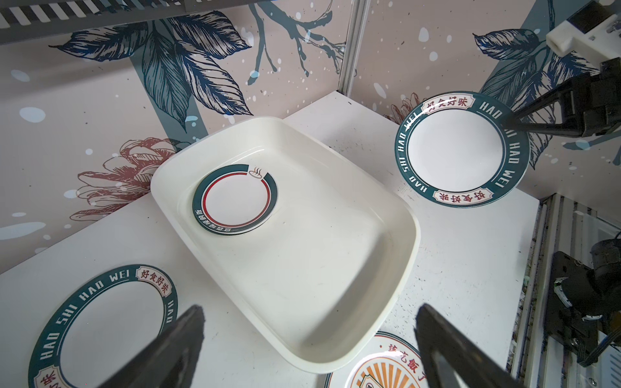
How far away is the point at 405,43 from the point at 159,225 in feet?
2.624

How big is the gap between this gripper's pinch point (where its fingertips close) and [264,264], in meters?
0.339

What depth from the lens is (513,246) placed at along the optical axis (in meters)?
0.486

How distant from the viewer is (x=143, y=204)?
47.5cm

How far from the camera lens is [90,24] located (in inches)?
8.76

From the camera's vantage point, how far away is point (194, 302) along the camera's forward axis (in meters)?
0.368

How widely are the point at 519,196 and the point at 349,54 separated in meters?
0.665

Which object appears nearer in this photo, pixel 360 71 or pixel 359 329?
pixel 359 329

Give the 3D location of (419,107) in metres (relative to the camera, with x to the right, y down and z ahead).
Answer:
(0.185, -0.128, 0.367)

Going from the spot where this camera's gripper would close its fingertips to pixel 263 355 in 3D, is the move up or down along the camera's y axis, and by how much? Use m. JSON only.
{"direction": "down", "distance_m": 0.186}

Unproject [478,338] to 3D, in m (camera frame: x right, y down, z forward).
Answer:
(0.286, 0.235, 0.367)

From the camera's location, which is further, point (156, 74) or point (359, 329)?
point (156, 74)

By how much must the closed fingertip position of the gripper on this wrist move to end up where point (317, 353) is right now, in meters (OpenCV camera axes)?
(0.013, 0.178, 0.231)

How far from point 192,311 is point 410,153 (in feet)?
1.197

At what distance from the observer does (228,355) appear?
0.329m

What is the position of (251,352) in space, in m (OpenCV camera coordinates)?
(-0.087, 0.234, 0.333)

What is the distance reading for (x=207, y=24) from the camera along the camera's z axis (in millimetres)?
436

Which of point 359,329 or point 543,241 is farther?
point 543,241

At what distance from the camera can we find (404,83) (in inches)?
28.50

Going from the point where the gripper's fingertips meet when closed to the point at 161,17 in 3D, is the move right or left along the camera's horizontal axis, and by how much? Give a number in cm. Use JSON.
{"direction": "left", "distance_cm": 17.5}

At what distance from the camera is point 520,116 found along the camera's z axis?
12.37 inches

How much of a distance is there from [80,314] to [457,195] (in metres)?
0.605

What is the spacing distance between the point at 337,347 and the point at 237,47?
591 millimetres

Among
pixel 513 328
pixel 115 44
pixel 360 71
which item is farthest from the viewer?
pixel 360 71

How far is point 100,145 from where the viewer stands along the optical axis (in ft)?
1.318

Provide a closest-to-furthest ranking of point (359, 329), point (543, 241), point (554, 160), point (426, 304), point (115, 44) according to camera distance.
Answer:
1. point (426, 304)
2. point (359, 329)
3. point (115, 44)
4. point (543, 241)
5. point (554, 160)

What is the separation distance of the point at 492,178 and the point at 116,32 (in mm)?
620
